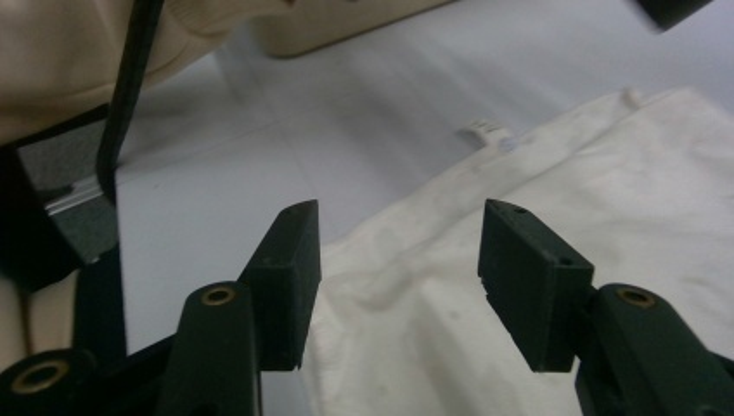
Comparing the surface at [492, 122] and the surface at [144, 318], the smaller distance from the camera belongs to the surface at [144, 318].
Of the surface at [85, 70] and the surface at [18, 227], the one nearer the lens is the surface at [85, 70].
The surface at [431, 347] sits 15.3 centimetres from the camera.
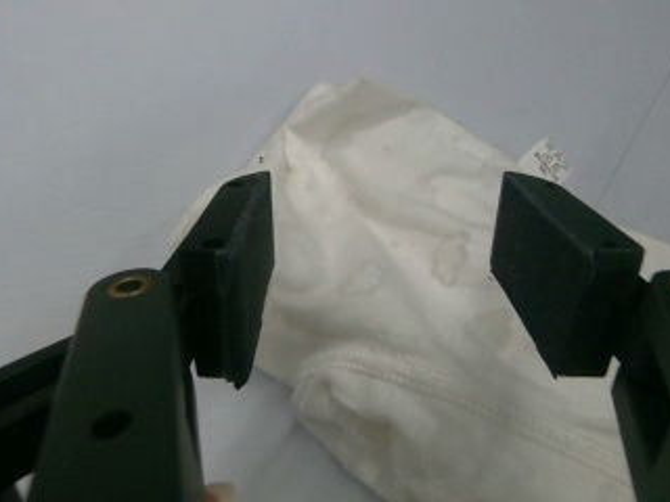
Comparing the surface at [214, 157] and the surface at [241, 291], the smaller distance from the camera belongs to the surface at [241, 291].
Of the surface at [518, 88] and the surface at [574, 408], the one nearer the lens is the surface at [574, 408].
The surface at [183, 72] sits 22.5 centimetres from the camera.
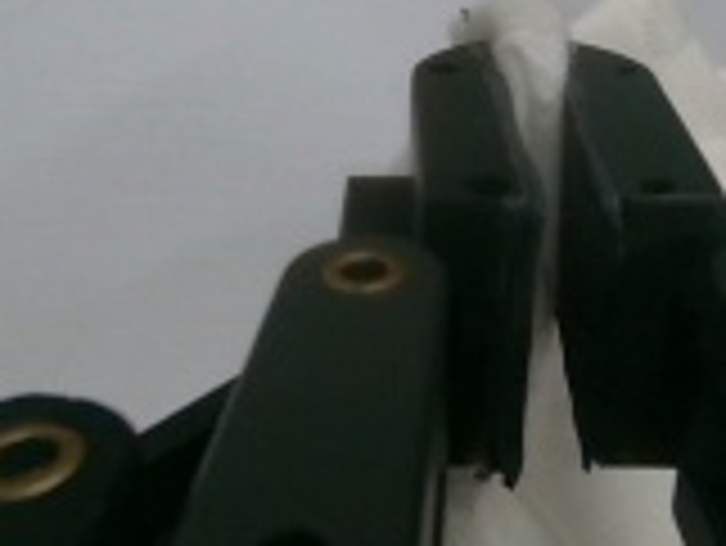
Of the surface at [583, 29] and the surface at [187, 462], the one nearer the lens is the surface at [187, 462].
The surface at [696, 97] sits 26.3 centimetres from the camera.
